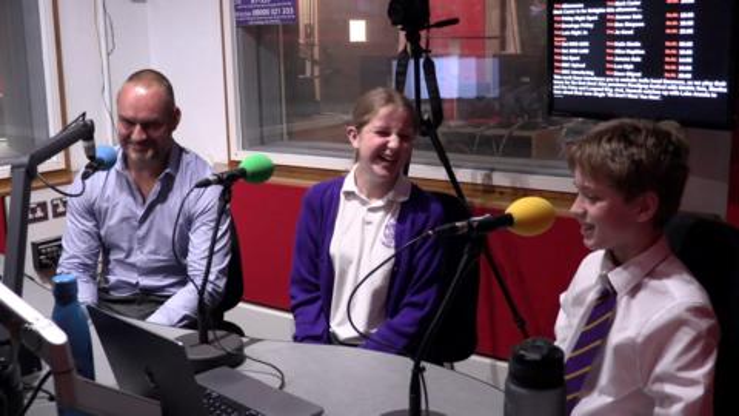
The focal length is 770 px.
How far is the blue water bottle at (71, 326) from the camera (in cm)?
131.4
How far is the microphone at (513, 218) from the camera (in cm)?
114.9
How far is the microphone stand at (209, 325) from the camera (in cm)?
147.4
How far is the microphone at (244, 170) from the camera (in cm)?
147.2
